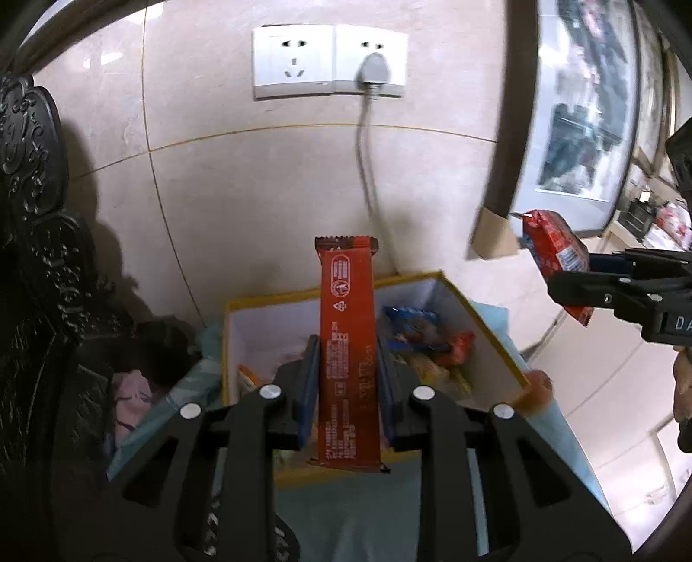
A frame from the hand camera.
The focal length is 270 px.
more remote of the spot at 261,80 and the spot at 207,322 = spot at 207,322
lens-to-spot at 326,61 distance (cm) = 21.5
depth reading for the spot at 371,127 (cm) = 28.3
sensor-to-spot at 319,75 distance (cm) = 22.4
